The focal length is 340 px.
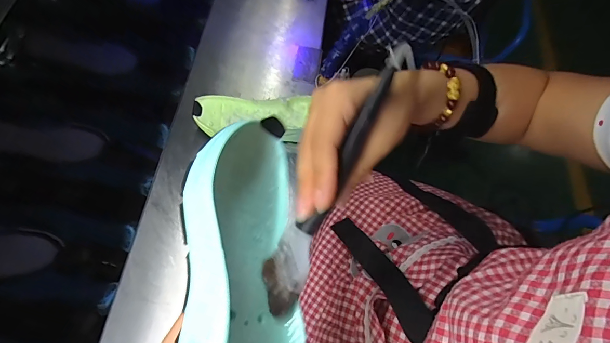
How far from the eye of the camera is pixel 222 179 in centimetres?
22.2

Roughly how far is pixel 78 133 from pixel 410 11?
762 millimetres

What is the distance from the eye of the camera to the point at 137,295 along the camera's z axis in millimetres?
478

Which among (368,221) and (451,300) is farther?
(368,221)

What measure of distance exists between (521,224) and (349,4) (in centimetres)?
68.8

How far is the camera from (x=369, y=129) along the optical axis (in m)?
0.222

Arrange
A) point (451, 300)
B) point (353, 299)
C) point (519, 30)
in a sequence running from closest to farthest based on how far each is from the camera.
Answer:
point (451, 300), point (353, 299), point (519, 30)

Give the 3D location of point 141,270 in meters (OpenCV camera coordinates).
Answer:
(-0.238, 0.144, 0.494)

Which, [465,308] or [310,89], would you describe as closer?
[465,308]

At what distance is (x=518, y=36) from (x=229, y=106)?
88.9cm

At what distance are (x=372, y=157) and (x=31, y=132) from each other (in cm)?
62.1

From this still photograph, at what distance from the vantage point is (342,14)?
94.9 centimetres

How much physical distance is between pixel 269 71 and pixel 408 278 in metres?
0.455

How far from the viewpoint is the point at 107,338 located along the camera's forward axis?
1.462ft

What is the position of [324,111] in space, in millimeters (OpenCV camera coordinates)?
(12, -37, 211)

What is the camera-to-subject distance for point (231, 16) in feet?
2.295

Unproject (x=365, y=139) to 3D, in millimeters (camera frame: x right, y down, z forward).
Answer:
(40, -21, 223)

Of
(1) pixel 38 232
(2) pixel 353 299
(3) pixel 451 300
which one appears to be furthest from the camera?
(1) pixel 38 232

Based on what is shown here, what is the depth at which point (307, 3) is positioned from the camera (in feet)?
2.394

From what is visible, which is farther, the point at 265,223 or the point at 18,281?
the point at 18,281

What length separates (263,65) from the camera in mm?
660

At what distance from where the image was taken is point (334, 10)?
0.920 meters

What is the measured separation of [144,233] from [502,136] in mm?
492
